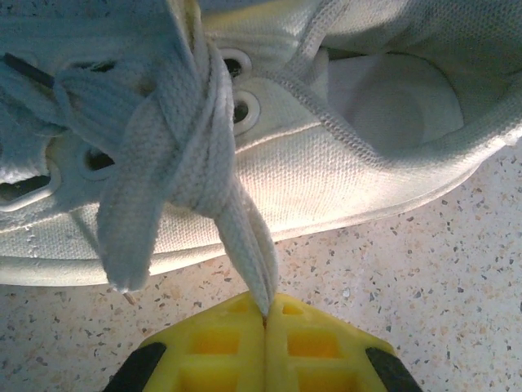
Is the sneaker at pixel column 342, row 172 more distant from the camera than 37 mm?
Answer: yes
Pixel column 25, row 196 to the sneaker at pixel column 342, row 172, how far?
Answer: About 92 mm, straight-line.
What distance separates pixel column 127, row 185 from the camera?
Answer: Roughly 71 mm from the viewpoint.
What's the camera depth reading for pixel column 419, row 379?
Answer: That's 157 mm.
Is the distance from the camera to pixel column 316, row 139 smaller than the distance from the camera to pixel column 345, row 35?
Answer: yes
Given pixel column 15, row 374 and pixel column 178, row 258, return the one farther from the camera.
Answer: Pixel column 15, row 374 sits farther back.
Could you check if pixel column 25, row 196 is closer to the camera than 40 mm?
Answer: no
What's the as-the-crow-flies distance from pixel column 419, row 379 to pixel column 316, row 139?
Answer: Close to 147 mm.
